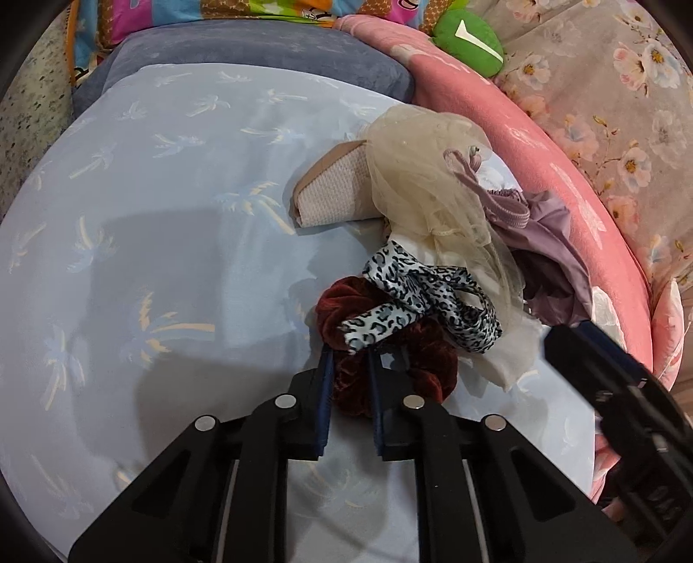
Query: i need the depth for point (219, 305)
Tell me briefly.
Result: That's 12.5 cm.
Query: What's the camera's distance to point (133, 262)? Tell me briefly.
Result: Point (133, 262) sits about 11.3 cm away.
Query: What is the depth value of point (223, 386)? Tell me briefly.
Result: 10.9 cm, roughly.
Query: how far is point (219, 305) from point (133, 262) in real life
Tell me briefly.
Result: ~6.2 cm
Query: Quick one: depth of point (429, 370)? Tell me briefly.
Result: About 12.5 cm from the camera.
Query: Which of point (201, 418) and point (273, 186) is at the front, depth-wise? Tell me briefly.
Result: The nearer one is point (201, 418).
